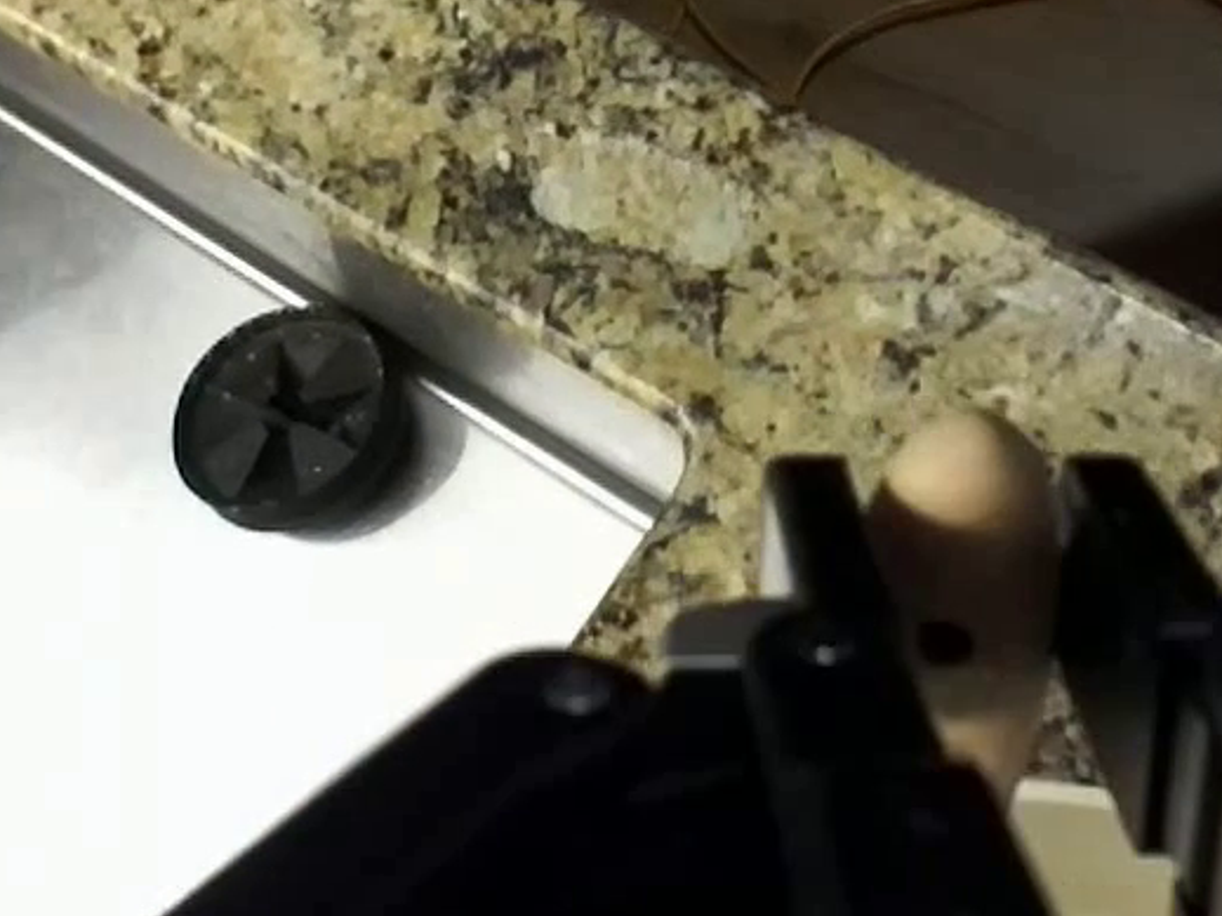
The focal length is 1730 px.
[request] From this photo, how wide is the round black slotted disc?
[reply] 8.5 cm
